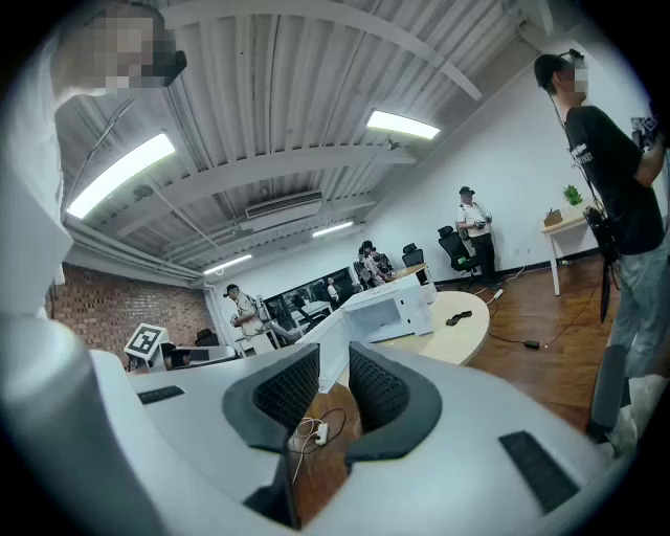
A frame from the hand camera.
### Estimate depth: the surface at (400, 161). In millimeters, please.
2598 mm

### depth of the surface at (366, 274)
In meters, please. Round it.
2.71 m

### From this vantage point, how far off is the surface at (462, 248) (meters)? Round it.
2.43 m

